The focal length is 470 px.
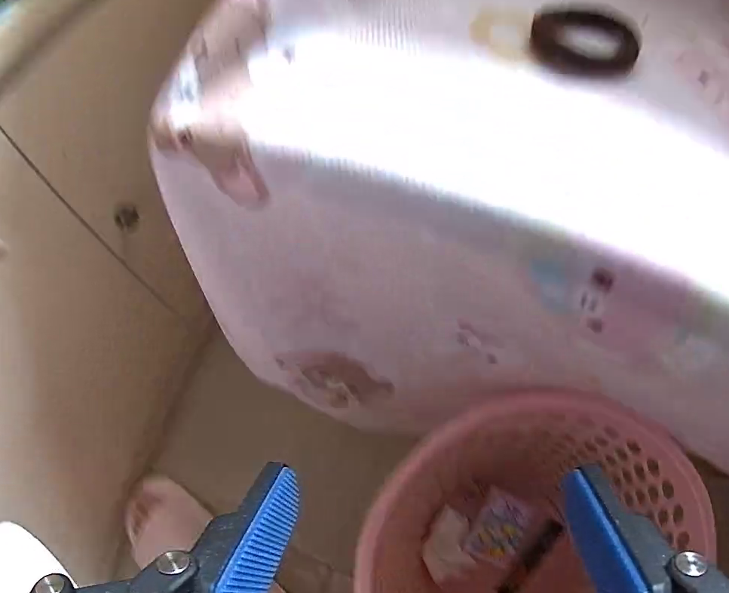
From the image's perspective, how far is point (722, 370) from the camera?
9.3cm

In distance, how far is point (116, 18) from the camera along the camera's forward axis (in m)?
0.26

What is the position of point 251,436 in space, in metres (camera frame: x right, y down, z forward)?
(-0.134, 0.157, 0.507)

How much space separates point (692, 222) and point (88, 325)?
1.362ft

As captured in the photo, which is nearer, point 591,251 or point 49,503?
point 591,251

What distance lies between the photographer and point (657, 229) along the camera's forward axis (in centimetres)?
8.9

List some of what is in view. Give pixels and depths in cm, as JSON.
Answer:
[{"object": "bed", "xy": [584, 207], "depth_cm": 9.3}]

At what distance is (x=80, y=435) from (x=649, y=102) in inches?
18.85

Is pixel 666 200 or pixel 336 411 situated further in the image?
pixel 336 411

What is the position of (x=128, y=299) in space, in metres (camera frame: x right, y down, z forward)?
(-0.223, -0.003, 0.396)

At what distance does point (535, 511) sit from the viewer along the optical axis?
42.1cm

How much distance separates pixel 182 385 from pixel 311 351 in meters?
0.35

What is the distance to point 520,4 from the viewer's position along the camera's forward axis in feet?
0.44

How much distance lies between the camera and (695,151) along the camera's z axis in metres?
0.10

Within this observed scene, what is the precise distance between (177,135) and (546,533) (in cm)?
48.1

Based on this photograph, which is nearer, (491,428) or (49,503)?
(491,428)

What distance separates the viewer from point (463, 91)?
0.11m

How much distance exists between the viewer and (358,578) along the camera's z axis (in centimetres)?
24.0
